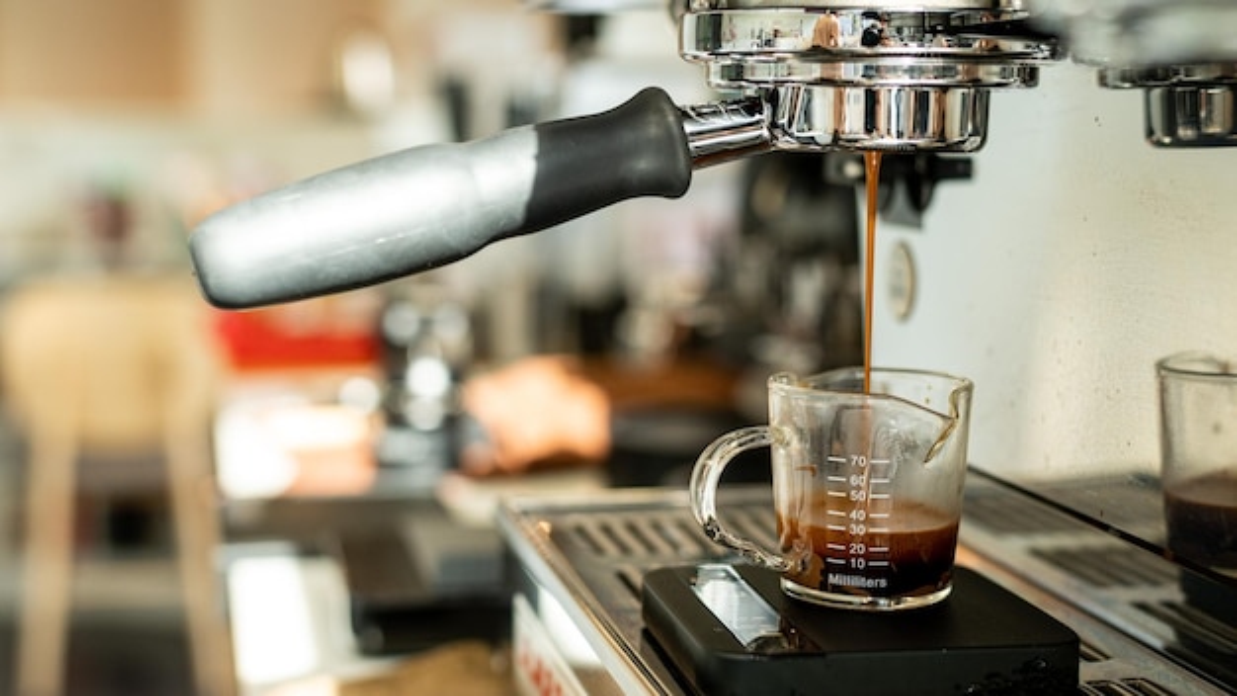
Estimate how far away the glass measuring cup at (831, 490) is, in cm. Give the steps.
Edge pixels: (689, 488), (964, 490)
Real size ≈ 10.3 cm
Size in the image = √((964 − 689)² + (490 − 488)²) = 275 px
Focal length ≈ 1640 px
Depth = focal length × real size / size in the image = 1640 × 10.3 / 275 = 61.4 cm
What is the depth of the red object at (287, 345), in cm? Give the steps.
Edge pixels: (221, 341), (377, 335)
Real size ≈ 26.4 cm
Size in the image = √((377 − 221)² + (341 − 335)²) = 156 px
Depth = focal length × real size / size in the image = 1640 × 26.4 / 156 = 277.5 cm
